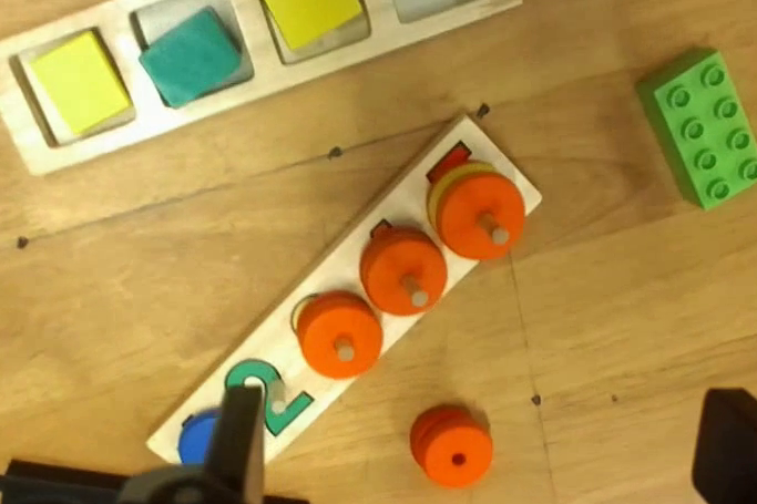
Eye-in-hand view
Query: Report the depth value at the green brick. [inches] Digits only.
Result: 13.8
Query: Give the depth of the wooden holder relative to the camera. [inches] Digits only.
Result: 14.5
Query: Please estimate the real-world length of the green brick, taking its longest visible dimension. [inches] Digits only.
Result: 2.6
